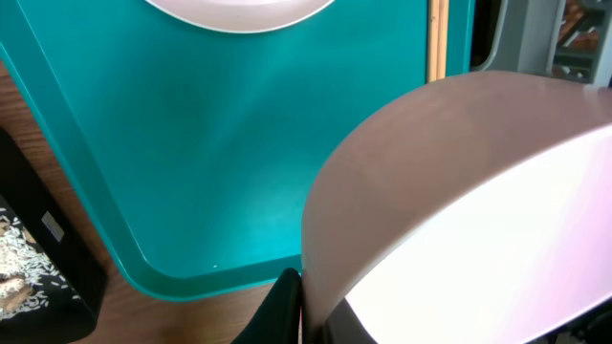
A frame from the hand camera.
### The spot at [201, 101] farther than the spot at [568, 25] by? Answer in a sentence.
From the viewpoint, the spot at [201, 101] is farther than the spot at [568, 25] by approximately 5.4 cm.

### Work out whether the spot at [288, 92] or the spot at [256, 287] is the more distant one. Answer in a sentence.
Between the spot at [288, 92] and the spot at [256, 287], the object deeper in the scene is the spot at [256, 287].

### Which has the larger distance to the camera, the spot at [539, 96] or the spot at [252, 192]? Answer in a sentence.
Between the spot at [252, 192] and the spot at [539, 96], the one that lies farther from the camera is the spot at [252, 192].

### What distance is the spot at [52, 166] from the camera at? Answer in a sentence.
Relative to the camera, the spot at [52, 166] sits at a depth of 22.9 cm.

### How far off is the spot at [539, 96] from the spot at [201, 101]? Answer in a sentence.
The spot at [201, 101] and the spot at [539, 96] are 20.6 cm apart.

